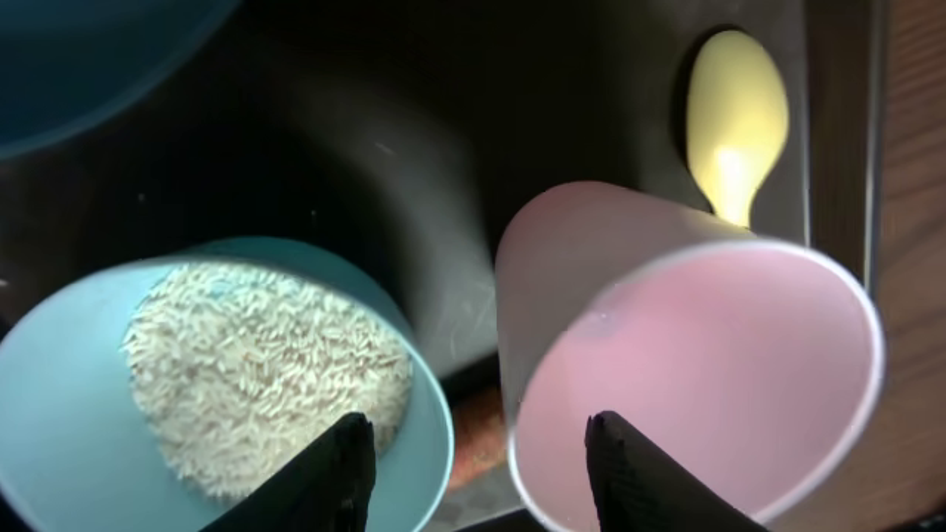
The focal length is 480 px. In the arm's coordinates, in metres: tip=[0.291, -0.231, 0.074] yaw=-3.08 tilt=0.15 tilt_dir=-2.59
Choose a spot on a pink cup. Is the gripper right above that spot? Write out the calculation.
Pink cup: at (655, 302)
Spot straight below the gripper: (444, 279)
Error right in the image ≈ 0.067 m
Error up in the image ≈ -0.001 m
Image right, in the arm's axes = (cos(yaw), sin(yaw)) = (cos(-3.08), sin(-3.08)) = (-0.998, -0.062)
Image up, in the arm's axes = (-sin(yaw), cos(yaw)) = (0.062, -0.998)
Move = error right × image right + error up × image up = 0.067 × (-0.998, -0.062) + (-0.001) × (0.062, -0.998) = (-0.067, -0.003) m
Goal = tip + move = (0.291, -0.231) + (-0.067, -0.003) = (0.224, -0.234) m
Distance to move = √((-0.067)² + (-0.003)²) = 0.067 m
Lined up (within 0.02 m)? 0.067 ≥ 0.02, so no
